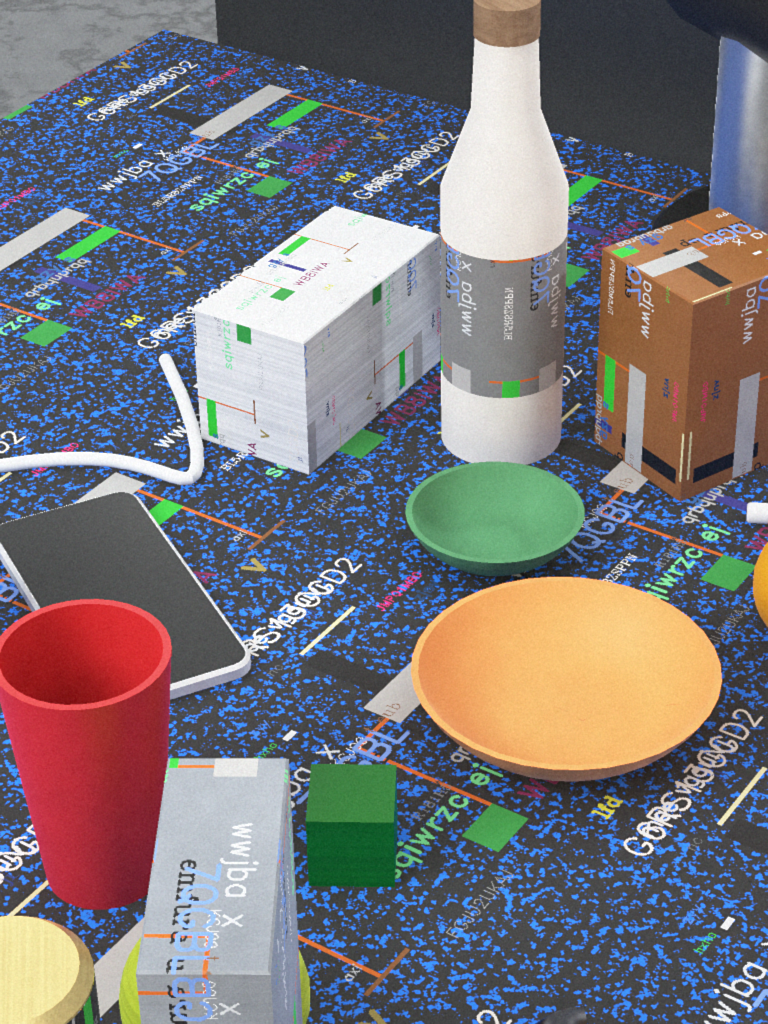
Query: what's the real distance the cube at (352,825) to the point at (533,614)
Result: about 169 mm
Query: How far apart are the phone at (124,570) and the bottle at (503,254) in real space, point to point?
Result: about 227 mm
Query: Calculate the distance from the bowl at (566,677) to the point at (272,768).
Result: about 332 mm
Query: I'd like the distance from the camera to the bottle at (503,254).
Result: about 1087 mm
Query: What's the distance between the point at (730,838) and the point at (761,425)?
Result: about 268 mm
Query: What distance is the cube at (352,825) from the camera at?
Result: about 895 mm
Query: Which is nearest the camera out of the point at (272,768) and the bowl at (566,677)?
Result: the point at (272,768)
